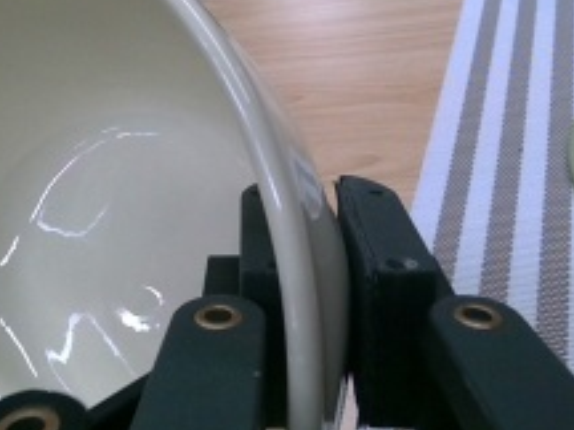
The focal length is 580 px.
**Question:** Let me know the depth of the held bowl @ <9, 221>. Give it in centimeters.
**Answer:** 18.0 centimeters

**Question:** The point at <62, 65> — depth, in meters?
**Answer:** 0.162 meters

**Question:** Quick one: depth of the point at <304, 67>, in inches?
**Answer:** 16.3 inches

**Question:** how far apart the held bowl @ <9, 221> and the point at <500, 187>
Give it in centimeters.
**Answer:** 21.8 centimeters

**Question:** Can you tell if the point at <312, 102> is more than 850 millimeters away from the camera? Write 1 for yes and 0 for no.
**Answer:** 0

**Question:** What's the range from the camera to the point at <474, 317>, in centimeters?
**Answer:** 7.4 centimeters

